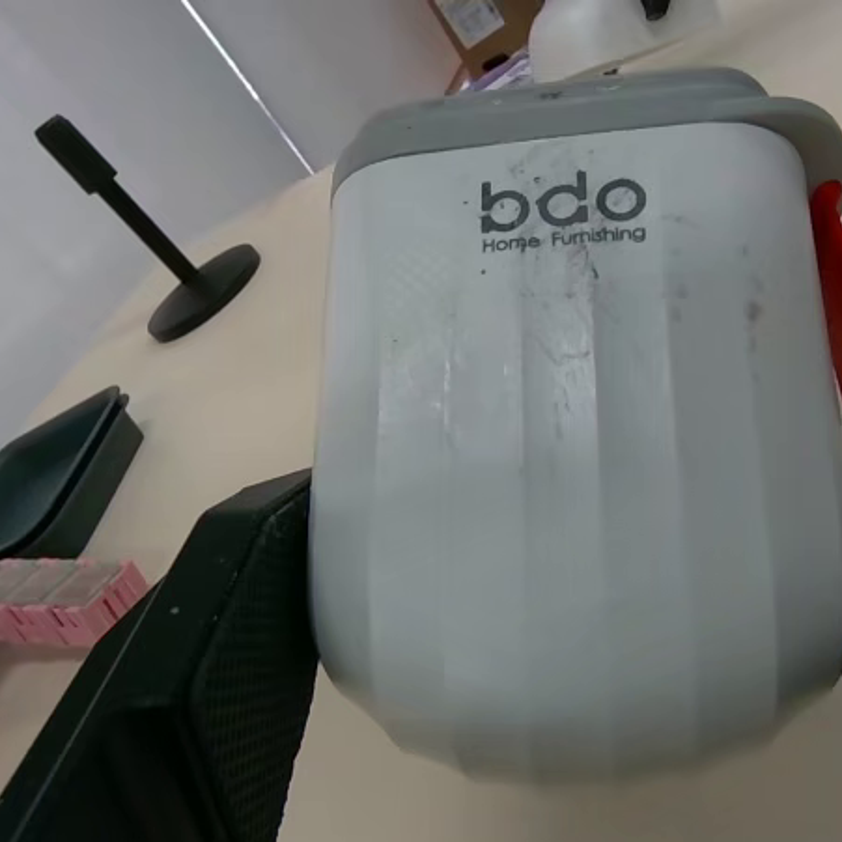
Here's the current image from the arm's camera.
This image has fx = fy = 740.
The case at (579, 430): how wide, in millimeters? 58 millimeters
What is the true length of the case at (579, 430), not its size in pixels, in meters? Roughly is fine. 0.08 meters
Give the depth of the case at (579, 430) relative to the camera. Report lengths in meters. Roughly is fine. 0.07 meters
